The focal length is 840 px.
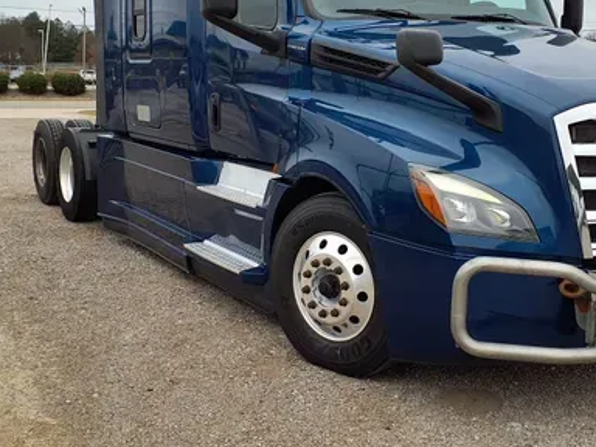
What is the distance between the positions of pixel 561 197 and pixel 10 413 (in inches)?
103

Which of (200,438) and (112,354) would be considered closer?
(200,438)

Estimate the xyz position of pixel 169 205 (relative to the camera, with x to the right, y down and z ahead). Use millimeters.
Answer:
(-916, -132, 6064)

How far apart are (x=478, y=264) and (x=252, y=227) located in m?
1.85

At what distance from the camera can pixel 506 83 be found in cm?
370

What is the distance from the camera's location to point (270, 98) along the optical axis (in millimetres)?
4747

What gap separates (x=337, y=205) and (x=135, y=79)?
119 inches

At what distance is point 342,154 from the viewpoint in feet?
13.3

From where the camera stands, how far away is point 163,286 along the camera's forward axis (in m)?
6.03

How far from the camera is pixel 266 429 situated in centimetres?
369

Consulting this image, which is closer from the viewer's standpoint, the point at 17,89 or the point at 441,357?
the point at 441,357

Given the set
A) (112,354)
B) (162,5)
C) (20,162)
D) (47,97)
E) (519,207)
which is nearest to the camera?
(519,207)

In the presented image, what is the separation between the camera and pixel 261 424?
3.74 meters

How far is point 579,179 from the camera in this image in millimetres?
3529

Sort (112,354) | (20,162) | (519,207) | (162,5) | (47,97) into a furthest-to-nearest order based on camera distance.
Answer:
(47,97)
(20,162)
(162,5)
(112,354)
(519,207)

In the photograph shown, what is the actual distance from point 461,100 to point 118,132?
13.6ft

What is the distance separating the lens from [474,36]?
4.38 m

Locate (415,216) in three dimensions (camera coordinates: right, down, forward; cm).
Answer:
(51, -3, 365)

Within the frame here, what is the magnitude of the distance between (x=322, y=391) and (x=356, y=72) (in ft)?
5.17

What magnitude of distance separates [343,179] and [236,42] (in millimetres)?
1504

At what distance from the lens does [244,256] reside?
5017 mm

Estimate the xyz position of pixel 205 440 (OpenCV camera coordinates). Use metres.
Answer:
(-0.38, 0.90, 3.59)
